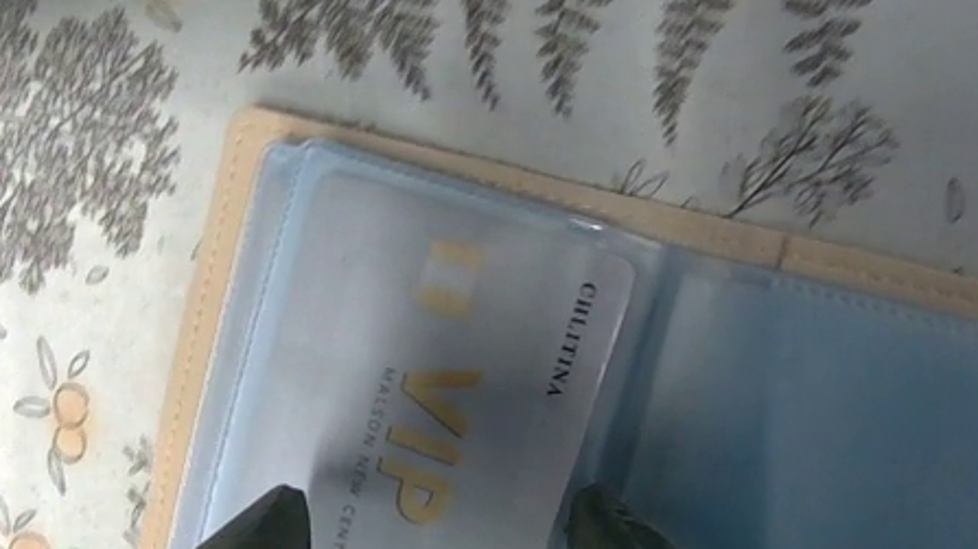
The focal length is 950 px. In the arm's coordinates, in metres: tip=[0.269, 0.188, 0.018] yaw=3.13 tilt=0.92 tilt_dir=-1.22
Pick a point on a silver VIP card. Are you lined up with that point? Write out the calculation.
Silver VIP card: at (443, 302)
Where the gripper would land if lowered vertically: (460, 499)
Gap right in the picture ≈ -0.002 m
Gap up in the picture ≈ 0.033 m
Picture right, in the arm's axes = (cos(yaw), sin(yaw)) = (cos(3.13), sin(3.13)) = (-1.000, 0.012)
Picture up, in the arm's axes = (-sin(yaw), cos(yaw)) = (-0.012, -1.000)
Move = gap right × picture right + gap up × picture up = -0.002 × (-1.000, 0.012) + 0.033 × (-0.012, -1.000) = (0.002, -0.033) m
New position = tip + move = (0.269, 0.188) + (0.002, -0.033) = (0.271, 0.155) m
Distance to move = √(0.002² + (-0.033)²) = 0.033 m
Lined up (within 0.02 m)? 0.033 ≥ 0.02, so no
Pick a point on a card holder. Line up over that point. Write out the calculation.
Card holder: at (920, 445)
Where the gripper would land if lowered vertically: (460, 499)
Gap right in the picture ≈ 0.069 m
Gap up in the picture ≈ 0.011 m
Picture right, in the arm's axes = (cos(yaw), sin(yaw)) = (cos(3.13), sin(3.13)) = (-1.000, 0.012)
Picture up, in the arm's axes = (-sin(yaw), cos(yaw)) = (-0.012, -1.000)
Move = gap right × picture right + gap up × picture up = 0.069 × (-1.000, 0.012) + 0.011 × (-0.012, -1.000) = (-0.069, -0.010) m
New position = tip + move = (0.269, 0.188) + (-0.069, -0.010) = (0.200, 0.178) m
Distance to move = √((-0.069)² + (-0.010)²) = 0.070 m
Lined up before moving (within 0.02 m)? 0.070 ≥ 0.02, so no
